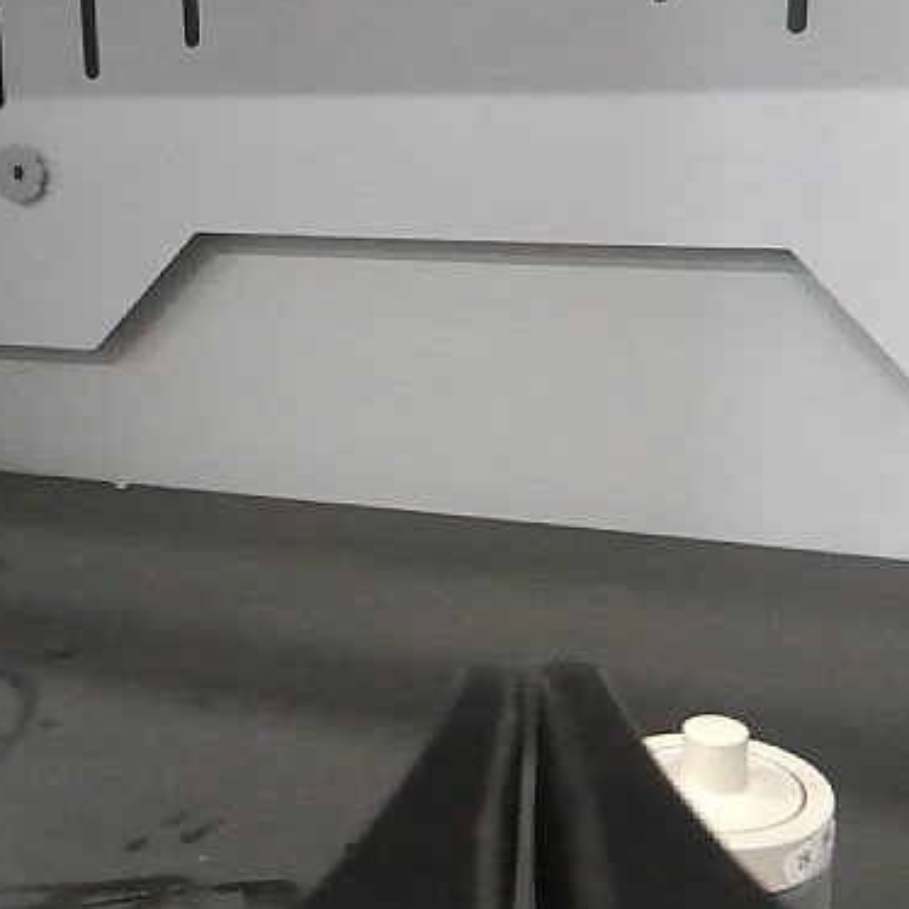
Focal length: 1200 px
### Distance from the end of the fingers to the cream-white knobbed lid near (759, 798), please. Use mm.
Estimated at 298 millimeters.

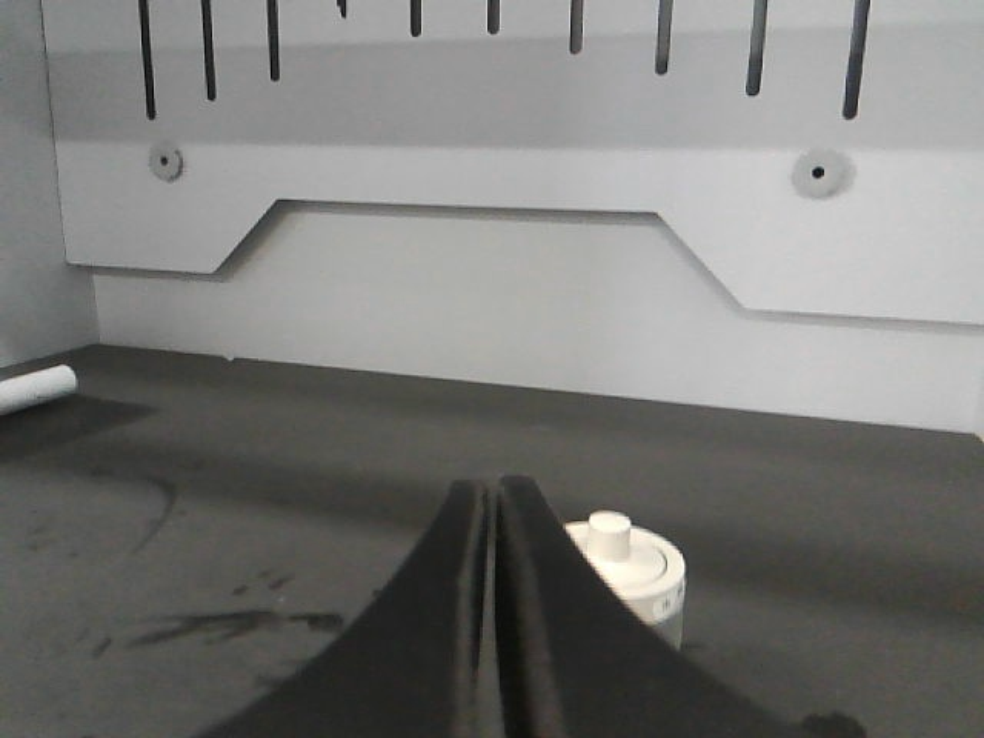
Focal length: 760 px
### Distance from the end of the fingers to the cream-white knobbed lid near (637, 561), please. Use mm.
Estimated at 298 millimeters.

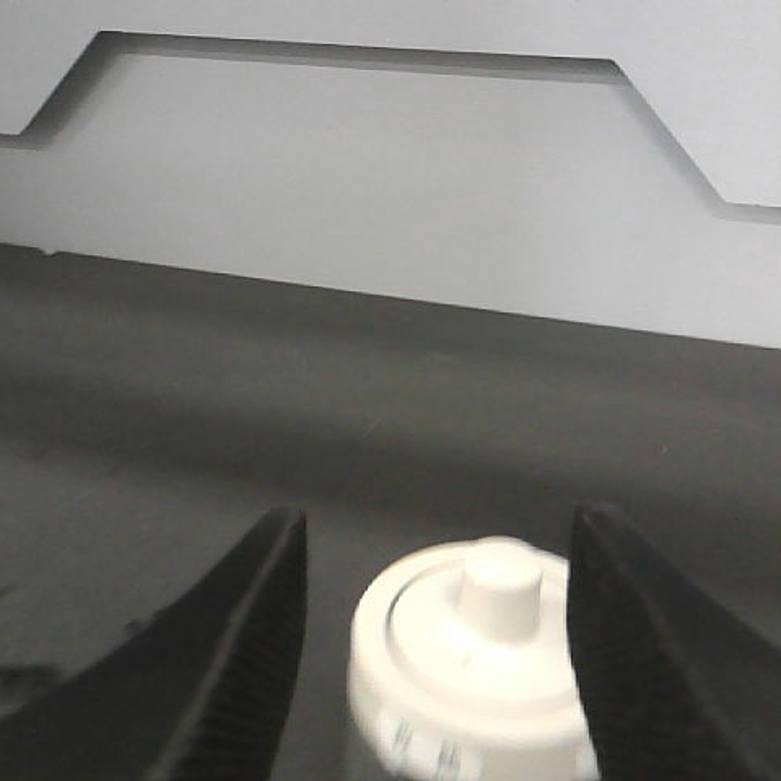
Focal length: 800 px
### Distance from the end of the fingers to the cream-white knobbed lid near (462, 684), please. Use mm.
Estimated at 98 millimeters.

